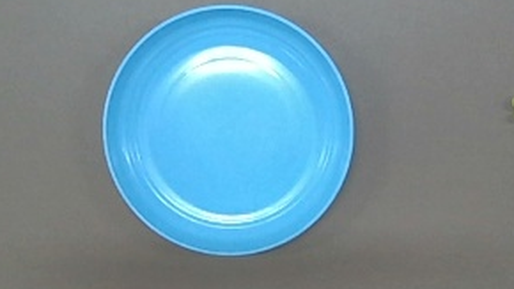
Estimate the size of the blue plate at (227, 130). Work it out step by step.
Real size ~ 19.8 cm
Edges: (103, 131), (353, 131)
Apparent size = 353 - 103 = 250 px
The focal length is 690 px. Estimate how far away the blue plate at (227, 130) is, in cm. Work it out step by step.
Distance from the camera = focal length * real size / apparent size = 690 * 19.8 / 250 = 54.6 cm
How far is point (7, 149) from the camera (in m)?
0.569
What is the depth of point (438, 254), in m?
0.576
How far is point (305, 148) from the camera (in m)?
0.559
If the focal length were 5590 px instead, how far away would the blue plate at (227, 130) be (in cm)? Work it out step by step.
Distance from the camera = focal length * real size / apparent size = 5590 * 19.8 / 250 = 442.7 cm
